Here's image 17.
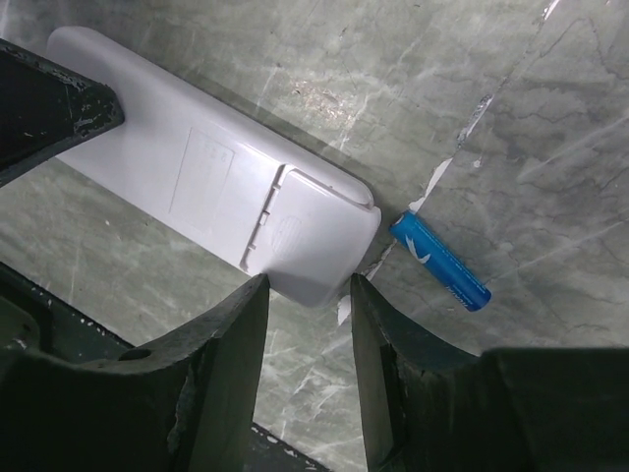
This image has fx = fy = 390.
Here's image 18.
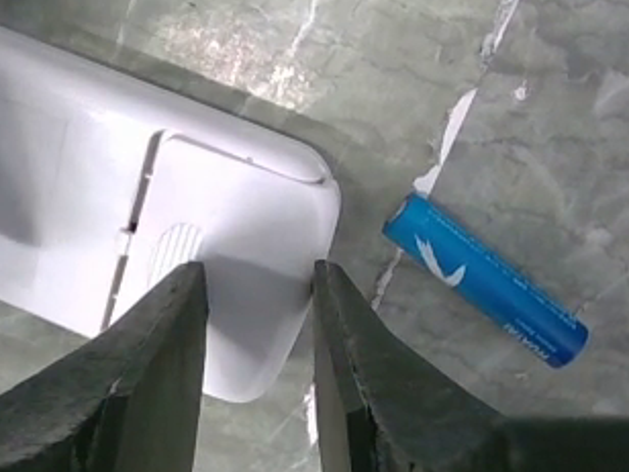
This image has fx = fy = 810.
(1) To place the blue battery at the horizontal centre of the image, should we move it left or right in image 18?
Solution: left
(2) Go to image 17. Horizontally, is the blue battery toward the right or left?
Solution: right
